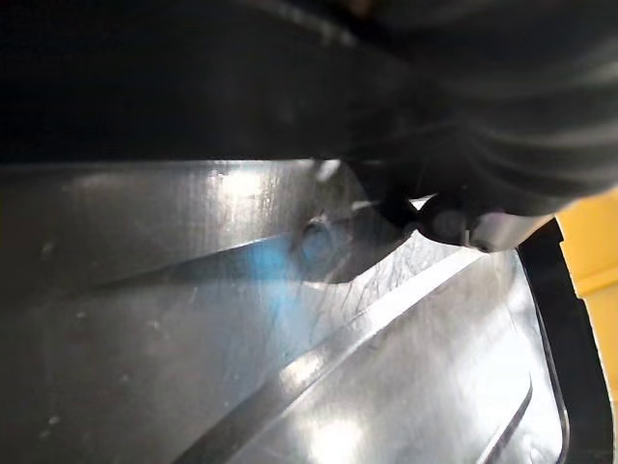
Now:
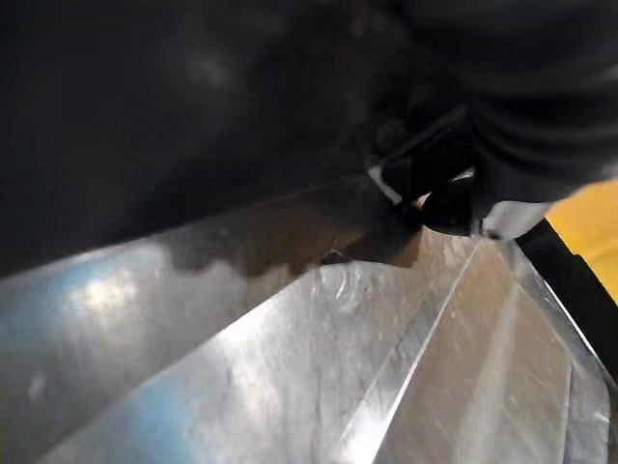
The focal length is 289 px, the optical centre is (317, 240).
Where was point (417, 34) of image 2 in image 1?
on the gripper
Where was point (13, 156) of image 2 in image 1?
out of view
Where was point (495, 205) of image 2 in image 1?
on the gripper
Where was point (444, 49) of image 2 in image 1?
on the gripper
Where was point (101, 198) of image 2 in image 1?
out of view
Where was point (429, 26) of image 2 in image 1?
on the gripper
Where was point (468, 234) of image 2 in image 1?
on the gripper
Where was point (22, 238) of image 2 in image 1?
out of view
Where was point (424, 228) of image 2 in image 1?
on the gripper
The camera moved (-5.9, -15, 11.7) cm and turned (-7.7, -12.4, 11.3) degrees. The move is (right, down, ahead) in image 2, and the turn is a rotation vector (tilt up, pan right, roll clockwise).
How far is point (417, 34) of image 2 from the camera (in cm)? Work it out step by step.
Match in image 1: it moves with the camera, so can't triangulate
Depth by eye ≈ 4.4 cm
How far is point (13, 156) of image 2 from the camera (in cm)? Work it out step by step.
Match in image 1: out of view, so can't triangulate
Depth by eye ≈ 3.7 cm
